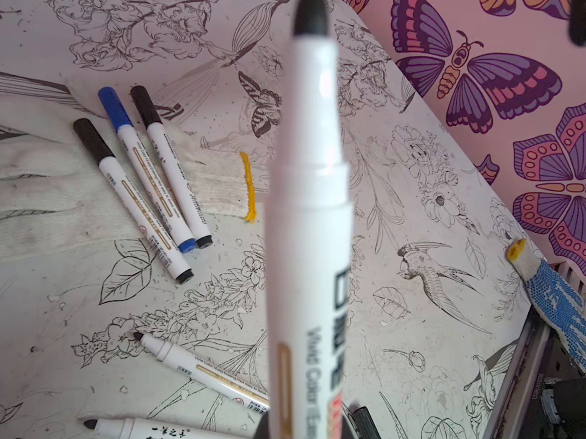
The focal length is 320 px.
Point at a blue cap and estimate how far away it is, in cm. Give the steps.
Pixel: (107, 95)
Opposite edges: (103, 87), (123, 125)
Size in pixels = √((123 − 103)² + (125 − 87)²) = 43 px
Actual size ≈ 3.3 cm
Depth = focal length × actual size / size in pixels = 320 × 3.3 / 43 = 24.6 cm
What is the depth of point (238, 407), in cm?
23.0
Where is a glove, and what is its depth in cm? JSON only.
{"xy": [79, 215], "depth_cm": 22.7}
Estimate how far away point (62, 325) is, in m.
0.201
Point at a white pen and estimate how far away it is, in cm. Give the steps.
Pixel: (159, 239)
Opposite edges: (79, 119), (186, 280)
Size in pixels = √((186 − 79)² + (280 − 119)²) = 193 px
Actual size ≈ 13.8 cm
Depth = focal length × actual size / size in pixels = 320 × 13.8 / 193 = 22.9 cm
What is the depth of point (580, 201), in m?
0.548
